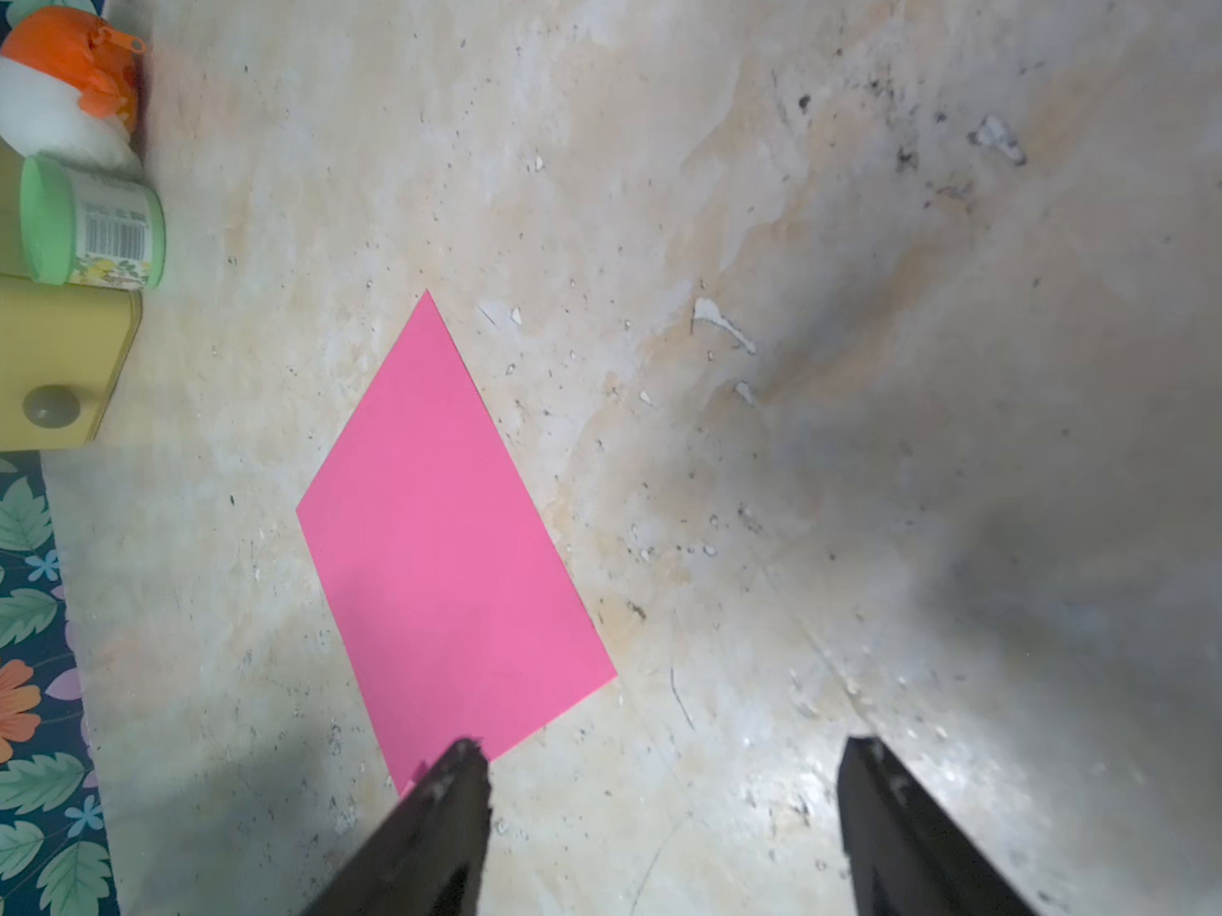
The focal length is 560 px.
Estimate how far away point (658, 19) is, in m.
0.144
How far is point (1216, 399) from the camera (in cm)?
9.0
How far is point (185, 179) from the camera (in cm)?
33.9
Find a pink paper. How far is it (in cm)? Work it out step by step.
Position in the image: (477, 655)
Opposite edges: (352, 417), (514, 745)
Size in the image = √((514 - 352)² + (745 - 417)²) = 366 px
True size ≈ 14.4 cm
Depth = focal length · true size / size in the image = 560 · 14.4 / 366 = 22.0 cm
